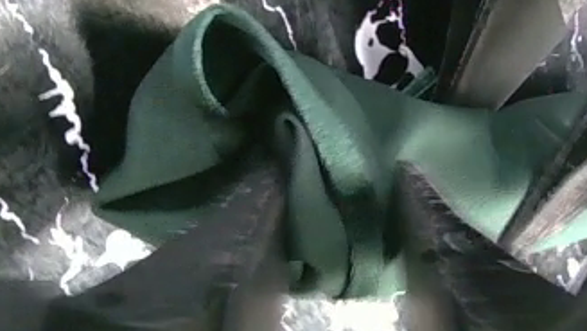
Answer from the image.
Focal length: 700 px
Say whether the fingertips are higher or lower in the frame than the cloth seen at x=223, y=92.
The fingertips are lower in the frame.
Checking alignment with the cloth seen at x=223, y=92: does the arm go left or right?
It's left for the cloth seen at x=223, y=92.
